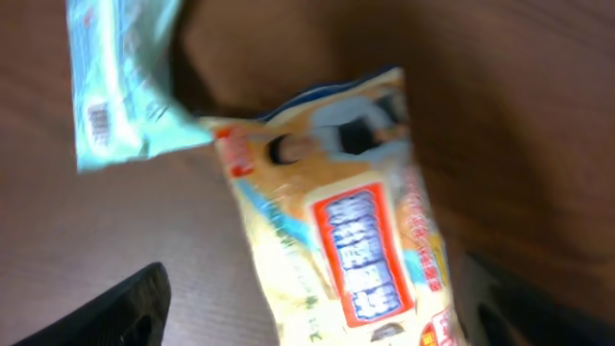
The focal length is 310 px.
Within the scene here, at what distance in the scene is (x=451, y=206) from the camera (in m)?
0.237

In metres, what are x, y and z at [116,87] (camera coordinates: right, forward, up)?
(-0.099, 0.163, 0.044)

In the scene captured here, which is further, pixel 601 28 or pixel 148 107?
pixel 601 28

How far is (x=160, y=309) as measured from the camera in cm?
8.1

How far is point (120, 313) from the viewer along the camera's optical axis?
0.070 m

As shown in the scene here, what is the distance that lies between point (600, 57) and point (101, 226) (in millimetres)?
411

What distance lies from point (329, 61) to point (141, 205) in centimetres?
15.9

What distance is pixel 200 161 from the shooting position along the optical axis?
0.206 metres

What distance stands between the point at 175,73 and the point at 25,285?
6.21 inches

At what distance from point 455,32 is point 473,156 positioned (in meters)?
0.098

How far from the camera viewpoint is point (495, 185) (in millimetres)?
244

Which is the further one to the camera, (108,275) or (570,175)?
(570,175)

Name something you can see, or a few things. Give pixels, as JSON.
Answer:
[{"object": "packet", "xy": [351, 231]}]

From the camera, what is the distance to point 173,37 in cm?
20.4

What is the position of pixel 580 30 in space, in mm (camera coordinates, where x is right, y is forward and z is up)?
(236, 264, 121)

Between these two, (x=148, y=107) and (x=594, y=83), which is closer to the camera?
(x=148, y=107)

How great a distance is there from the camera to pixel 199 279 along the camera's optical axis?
20.3 centimetres

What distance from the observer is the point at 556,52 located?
10.20 inches
